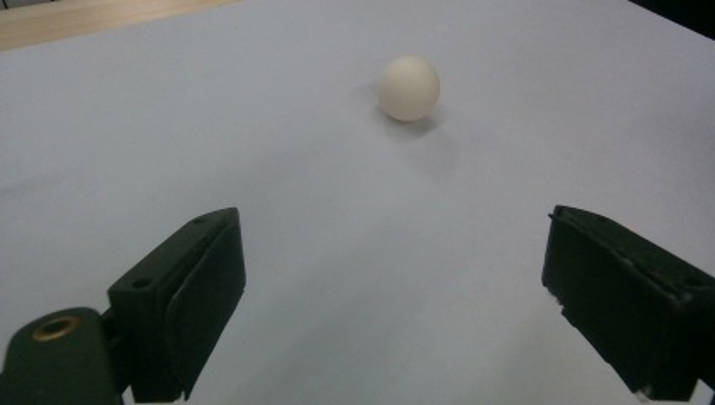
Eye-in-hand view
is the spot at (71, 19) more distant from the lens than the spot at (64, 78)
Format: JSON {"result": true}
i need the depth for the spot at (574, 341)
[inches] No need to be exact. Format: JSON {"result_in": 7}
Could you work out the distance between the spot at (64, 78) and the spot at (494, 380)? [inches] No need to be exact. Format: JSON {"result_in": 12}
